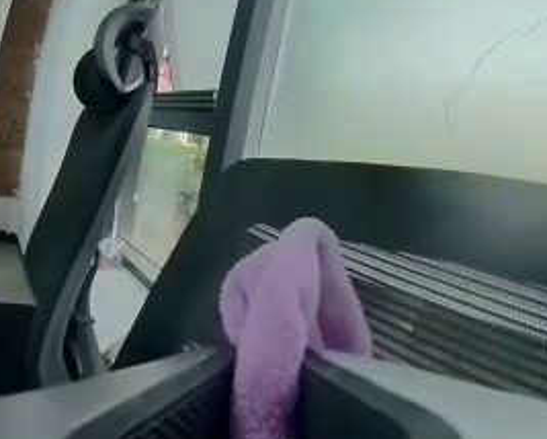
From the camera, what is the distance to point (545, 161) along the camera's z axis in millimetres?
446

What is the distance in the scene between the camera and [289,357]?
97 mm

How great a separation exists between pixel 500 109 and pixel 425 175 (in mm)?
527

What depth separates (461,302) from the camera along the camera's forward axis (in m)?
0.126

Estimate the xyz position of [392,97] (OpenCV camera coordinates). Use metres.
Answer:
(0.263, -0.266, 0.629)

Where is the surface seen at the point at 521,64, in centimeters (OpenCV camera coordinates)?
(47.0, -28.3, 45.5)

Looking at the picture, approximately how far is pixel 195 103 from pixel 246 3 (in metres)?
0.345

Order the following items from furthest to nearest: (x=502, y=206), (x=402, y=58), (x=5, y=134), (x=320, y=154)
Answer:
(x=5, y=134) → (x=320, y=154) → (x=402, y=58) → (x=502, y=206)

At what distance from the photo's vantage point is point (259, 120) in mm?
856

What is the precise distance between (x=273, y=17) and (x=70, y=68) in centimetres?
107.3

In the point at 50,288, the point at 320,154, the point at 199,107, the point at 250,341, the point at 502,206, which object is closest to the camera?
the point at 250,341

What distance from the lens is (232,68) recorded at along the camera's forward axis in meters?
0.792

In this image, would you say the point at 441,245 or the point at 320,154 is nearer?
the point at 441,245

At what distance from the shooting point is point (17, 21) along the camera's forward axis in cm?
163.5

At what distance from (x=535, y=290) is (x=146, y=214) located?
1.544m

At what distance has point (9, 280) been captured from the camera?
1517mm

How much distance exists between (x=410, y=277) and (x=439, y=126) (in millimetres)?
548

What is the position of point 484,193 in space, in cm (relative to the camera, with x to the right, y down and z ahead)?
(9.5, -1.1, 12.5)

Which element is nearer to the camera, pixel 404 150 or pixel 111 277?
pixel 404 150

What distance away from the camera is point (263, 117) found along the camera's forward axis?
2.832 feet

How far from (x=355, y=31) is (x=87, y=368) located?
96.8 centimetres

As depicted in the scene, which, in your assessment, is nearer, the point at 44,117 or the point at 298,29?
the point at 298,29

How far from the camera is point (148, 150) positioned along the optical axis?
1443 mm
